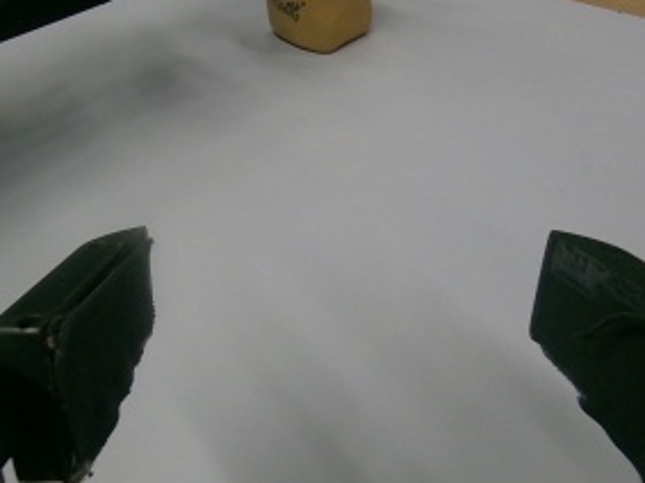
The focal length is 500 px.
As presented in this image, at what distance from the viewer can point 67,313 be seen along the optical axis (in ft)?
0.21

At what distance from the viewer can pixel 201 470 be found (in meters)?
0.18

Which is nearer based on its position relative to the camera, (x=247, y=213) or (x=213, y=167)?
(x=247, y=213)

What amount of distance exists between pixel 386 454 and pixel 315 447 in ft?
0.09

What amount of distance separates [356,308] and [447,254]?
0.05 metres

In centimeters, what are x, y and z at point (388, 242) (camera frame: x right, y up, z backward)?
(3.2, -0.1, -24.9)

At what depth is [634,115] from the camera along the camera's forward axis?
299 mm

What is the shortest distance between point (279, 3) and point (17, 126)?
0.22m

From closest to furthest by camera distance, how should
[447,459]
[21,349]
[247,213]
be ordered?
[21,349], [447,459], [247,213]

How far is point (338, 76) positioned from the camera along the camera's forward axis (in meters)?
0.36

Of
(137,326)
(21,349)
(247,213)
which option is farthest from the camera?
(247,213)

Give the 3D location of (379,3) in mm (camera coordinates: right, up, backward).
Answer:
(49, 207, -430)

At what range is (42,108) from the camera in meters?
0.37

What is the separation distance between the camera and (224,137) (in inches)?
12.56

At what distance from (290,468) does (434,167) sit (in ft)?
0.58

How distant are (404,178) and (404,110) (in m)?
0.07

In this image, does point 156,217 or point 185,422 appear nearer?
point 185,422

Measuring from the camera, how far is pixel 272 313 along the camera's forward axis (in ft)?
0.74

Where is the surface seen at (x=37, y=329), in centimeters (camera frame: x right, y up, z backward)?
(-3.6, -1.1, -6.1)

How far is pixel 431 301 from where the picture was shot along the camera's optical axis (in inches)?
8.79

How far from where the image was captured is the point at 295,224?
262mm

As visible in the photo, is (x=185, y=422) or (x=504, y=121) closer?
(x=185, y=422)

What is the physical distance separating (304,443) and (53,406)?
0.449ft
